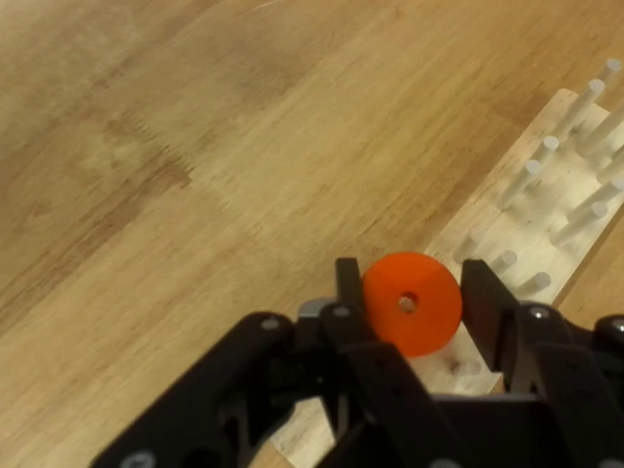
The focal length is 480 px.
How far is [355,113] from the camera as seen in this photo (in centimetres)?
25.0

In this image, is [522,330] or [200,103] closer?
[522,330]

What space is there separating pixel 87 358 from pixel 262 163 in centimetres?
11.9

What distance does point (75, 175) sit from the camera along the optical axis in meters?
0.242

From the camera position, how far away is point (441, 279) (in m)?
0.169

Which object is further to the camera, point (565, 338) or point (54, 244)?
point (54, 244)

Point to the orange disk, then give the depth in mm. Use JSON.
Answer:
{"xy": [409, 327], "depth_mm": 165}

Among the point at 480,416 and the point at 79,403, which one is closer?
the point at 480,416

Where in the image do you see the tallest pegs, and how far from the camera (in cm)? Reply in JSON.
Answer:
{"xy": [613, 124], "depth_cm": 20.0}

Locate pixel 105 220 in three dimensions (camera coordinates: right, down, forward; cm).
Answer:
(-9.9, -0.7, 23.2)

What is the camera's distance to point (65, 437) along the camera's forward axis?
0.641ft

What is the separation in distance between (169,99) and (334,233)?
0.117 m

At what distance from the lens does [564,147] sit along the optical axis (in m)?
0.224

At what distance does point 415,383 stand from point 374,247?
0.132 m

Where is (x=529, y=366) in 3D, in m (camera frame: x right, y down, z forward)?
(0.047, 0.029, 0.102)

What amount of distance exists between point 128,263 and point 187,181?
0.048m

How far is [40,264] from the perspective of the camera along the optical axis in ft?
0.736

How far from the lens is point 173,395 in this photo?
0.308 ft

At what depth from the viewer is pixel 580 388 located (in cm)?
8.8
